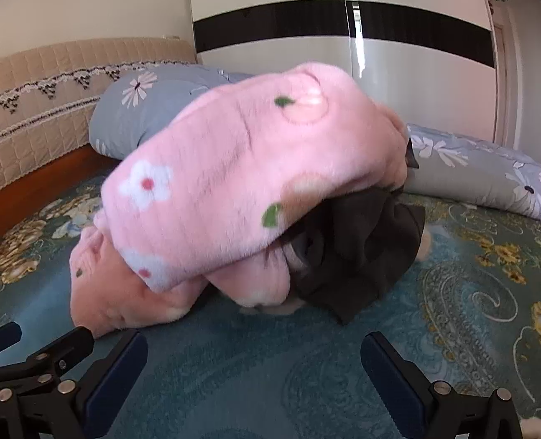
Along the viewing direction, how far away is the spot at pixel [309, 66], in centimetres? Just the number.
18
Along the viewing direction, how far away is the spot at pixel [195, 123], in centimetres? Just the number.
16
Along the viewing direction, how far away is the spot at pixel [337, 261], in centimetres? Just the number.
22
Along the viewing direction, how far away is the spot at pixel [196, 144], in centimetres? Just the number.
16
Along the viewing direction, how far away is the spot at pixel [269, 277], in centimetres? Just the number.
19
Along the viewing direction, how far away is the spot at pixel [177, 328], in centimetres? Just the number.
21
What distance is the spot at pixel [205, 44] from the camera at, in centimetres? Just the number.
146
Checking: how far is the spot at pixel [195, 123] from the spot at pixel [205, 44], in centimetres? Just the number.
180
